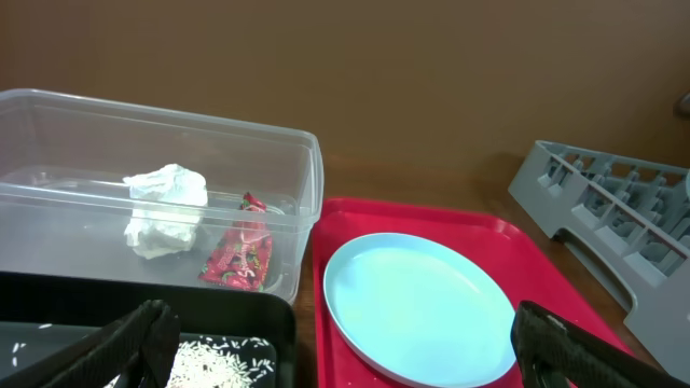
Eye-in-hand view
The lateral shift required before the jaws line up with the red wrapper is 101 millimetres to the left.
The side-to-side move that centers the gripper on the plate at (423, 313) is 75 millimetres to the right.
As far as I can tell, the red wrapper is 321 millimetres from the camera.
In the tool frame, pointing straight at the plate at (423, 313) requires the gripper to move down.
